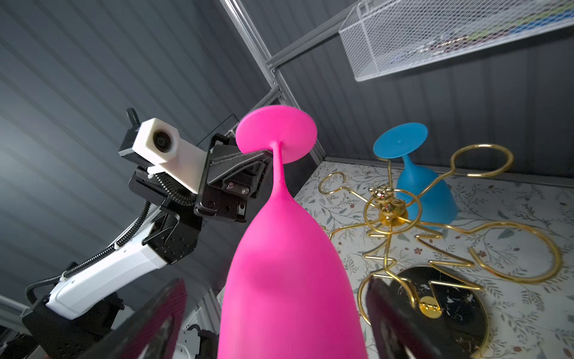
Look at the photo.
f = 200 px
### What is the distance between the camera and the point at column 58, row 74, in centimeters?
51.7 cm

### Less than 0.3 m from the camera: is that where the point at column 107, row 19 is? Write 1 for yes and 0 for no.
0

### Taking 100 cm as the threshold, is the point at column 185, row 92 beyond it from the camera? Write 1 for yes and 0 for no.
0

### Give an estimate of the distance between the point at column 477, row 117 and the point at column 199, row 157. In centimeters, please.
60.7 cm

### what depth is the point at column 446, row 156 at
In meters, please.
0.579 m

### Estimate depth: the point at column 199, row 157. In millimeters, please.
243 mm

